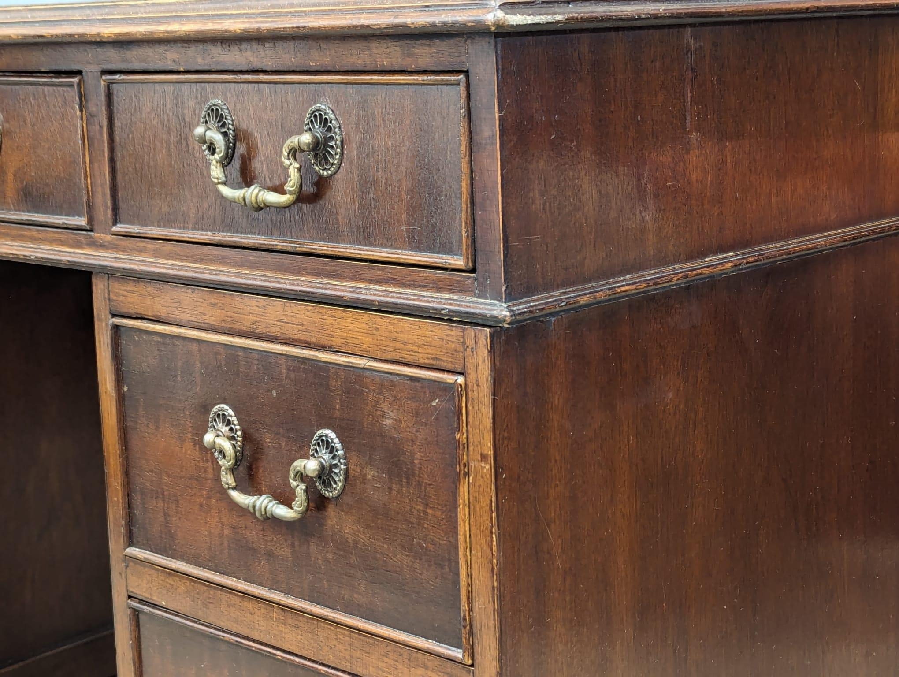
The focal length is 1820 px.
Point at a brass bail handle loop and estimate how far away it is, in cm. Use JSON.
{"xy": [306, 142], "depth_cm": 103.3}
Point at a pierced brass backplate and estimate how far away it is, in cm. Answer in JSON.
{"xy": [328, 139], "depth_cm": 104.1}
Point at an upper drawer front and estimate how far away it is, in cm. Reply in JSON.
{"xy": [328, 212], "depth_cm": 105.6}
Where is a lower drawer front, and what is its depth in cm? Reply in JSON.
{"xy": [278, 422], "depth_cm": 111.2}
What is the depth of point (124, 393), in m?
1.21
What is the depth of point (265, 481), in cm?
112.7
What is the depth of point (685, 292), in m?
1.10
